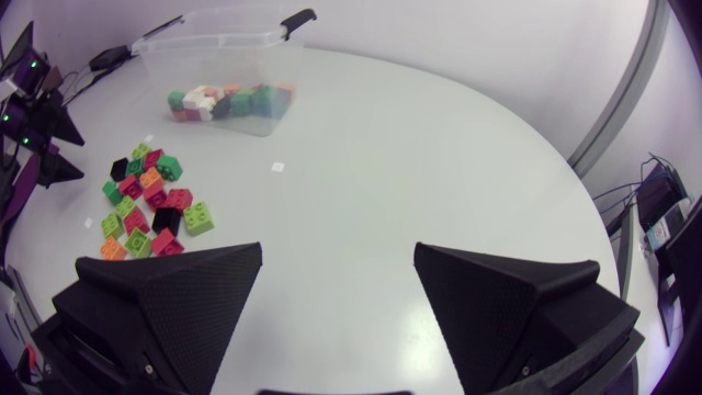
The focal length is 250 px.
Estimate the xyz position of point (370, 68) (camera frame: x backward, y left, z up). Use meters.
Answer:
(-0.584, -0.074, 0.296)

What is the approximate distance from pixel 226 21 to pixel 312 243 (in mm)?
436

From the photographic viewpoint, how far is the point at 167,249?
226 mm

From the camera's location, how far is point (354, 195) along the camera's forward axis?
331 mm

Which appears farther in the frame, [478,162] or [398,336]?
[478,162]

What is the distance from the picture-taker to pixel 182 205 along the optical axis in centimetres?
27.0

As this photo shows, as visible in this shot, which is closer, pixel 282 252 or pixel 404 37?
pixel 282 252

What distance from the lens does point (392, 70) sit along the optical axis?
0.590 m

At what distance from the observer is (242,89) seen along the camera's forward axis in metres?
0.309

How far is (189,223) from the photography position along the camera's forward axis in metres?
0.254

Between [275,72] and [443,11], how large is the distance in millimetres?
490

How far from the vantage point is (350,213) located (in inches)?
12.35

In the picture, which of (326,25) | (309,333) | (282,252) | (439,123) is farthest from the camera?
(326,25)

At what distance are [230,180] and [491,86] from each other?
2.374 feet

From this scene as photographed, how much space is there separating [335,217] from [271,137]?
176 millimetres

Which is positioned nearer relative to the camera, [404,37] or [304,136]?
[304,136]

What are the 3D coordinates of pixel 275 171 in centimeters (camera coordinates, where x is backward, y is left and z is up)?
(-34.3, 9.2, 1.9)

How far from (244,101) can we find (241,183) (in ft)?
0.391

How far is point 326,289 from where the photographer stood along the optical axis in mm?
250

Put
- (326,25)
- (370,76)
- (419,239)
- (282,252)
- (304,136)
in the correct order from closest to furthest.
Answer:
(282,252)
(419,239)
(304,136)
(370,76)
(326,25)

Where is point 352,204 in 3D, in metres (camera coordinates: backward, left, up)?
(-0.322, -0.015, -0.025)

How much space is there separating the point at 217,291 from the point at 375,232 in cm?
24.8

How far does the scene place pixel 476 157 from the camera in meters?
0.410
